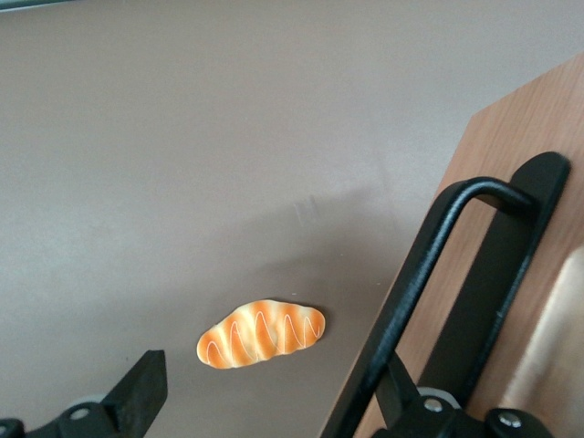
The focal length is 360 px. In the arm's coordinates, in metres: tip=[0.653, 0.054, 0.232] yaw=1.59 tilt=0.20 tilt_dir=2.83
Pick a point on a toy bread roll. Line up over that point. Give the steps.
Toy bread roll: pixel (260, 334)
Spot straight below the gripper: (269, 277)
Offset right in the picture ≈ -0.009 m
Offset up in the picture ≈ -0.056 m
Picture right, in the arm's axes = (cos(yaw), sin(yaw)) = (cos(1.59), sin(1.59)) = (-0.019, 1.000)
Picture up, in the arm's axes = (-sin(yaw), cos(yaw)) = (-1.000, -0.019)
Move = offset right × picture right + offset up × picture up = -0.009 × (-0.019, 1.000) + (-0.056) × (-1.000, -0.019) = (0.056, -0.008) m
Goal = tip + move = (0.653, 0.054) + (0.056, -0.008) = (0.709, 0.046) m
Distance to move = √(0.056² + (-0.008)²) = 0.057 m
Already lined up (within 0.02 m)? 0.057 ≥ 0.02, so no
